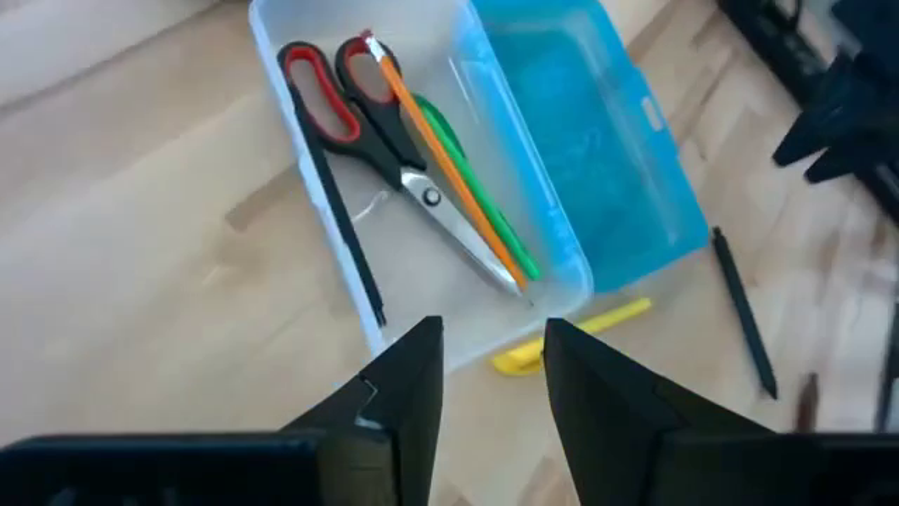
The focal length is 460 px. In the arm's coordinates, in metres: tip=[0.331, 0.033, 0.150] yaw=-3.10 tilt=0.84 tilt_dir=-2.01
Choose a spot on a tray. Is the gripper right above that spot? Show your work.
Tray: at (423, 301)
Spot straight below the gripper: (343, 388)
Offset right in the image ≈ 0.040 m
Offset up in the image ≈ 0.049 m
Image right, in the arm's axes = (cos(yaw), sin(yaw)) = (cos(-3.10), sin(-3.10)) = (-0.999, -0.042)
Image up, in the arm's axes = (-sin(yaw), cos(yaw)) = (0.042, -0.999)
Move = offset right · image right + offset up · image up = 0.040 · (-0.999, -0.042) + 0.049 · (0.042, -0.999) = (-0.038, -0.051) m
New position = tip + move = (0.331, 0.033) + (-0.038, -0.051) = (0.293, -0.018) m
Length of the move = √((-0.038)² + (-0.051)²) = 0.064 m
Lined up (within 0.02 m)? 0.064 ≥ 0.02, so no
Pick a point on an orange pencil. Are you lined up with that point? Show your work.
Orange pencil: at (447, 169)
Spot straight below the gripper: (343, 388)
Offset right in the image ≈ 0.044 m
Offset up in the image ≈ 0.126 m
Image right, in the arm's axes = (cos(yaw), sin(yaw)) = (cos(-3.10), sin(-3.10)) = (-0.999, -0.042)
Image up, in the arm's axes = (-sin(yaw), cos(yaw)) = (0.042, -0.999)
Move = offset right · image right + offset up · image up = 0.044 · (-0.999, -0.042) + 0.126 · (0.042, -0.999) = (-0.039, -0.128) m
New position = tip + move = (0.331, 0.033) + (-0.039, -0.128) = (0.292, -0.095) m
Length of the move = √((-0.039)² + (-0.128)²) = 0.134 m
Lined up (within 0.02 m)? 0.134 ≥ 0.02, so no
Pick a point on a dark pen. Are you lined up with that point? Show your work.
Dark pen: at (339, 211)
Spot straight below the gripper: (343, 388)
Offset right in the image ≈ -0.015 m
Offset up in the image ≈ 0.086 m
Image right, in the arm's axes = (cos(yaw), sin(yaw)) = (cos(-3.10), sin(-3.10)) = (-0.999, -0.042)
Image up, in the arm's axes = (-sin(yaw), cos(yaw)) = (0.042, -0.999)
Move = offset right · image right + offset up · image up = -0.015 · (-0.999, -0.042) + 0.086 · (0.042, -0.999) = (0.019, -0.085) m
New position = tip + move = (0.331, 0.033) + (0.019, -0.085) = (0.350, -0.052) m
Length of the move = √(0.019² + (-0.085)²) = 0.087 m
Lined up (within 0.02 m)? 0.087 ≥ 0.02, so no
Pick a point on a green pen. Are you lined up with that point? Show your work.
Green pen: at (485, 204)
Spot straight below the gripper: (343, 388)
Offset right in the image ≈ 0.071 m
Offset up in the image ≈ 0.109 m
Image right, in the arm's axes = (cos(yaw), sin(yaw)) = (cos(-3.10), sin(-3.10)) = (-0.999, -0.042)
Image up, in the arm's axes = (-sin(yaw), cos(yaw)) = (0.042, -0.999)
Move = offset right · image right + offset up · image up = 0.071 · (-0.999, -0.042) + 0.109 · (0.042, -0.999) = (-0.066, -0.112) m
New position = tip + move = (0.331, 0.033) + (-0.066, -0.112) = (0.265, -0.079) m
Length of the move = √((-0.066)² + (-0.112)²) = 0.130 m
Lined up (within 0.02 m)? 0.130 ≥ 0.02, so no
